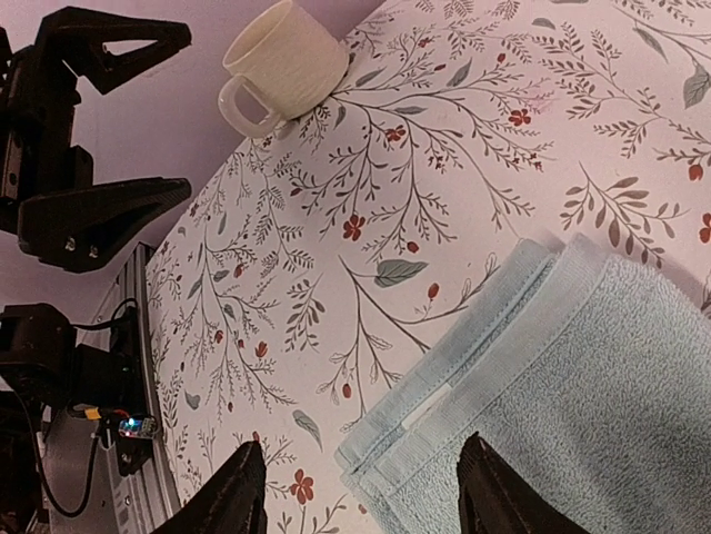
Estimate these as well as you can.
- nearer item, the spot at (67,145) vs the spot at (511,484): spot at (511,484)
- the spot at (39,308) vs the spot at (660,259) closest: spot at (660,259)
- the spot at (632,436) vs the spot at (187,85) closest: spot at (632,436)
- camera range to the spot at (662,280) (cm): 10.7
- real distance the spot at (662,280) to the spot at (511,484) (cm): 9.8
- estimated 3D distance, the spot at (39,308) to the spot at (67,145) (cm): 21.1
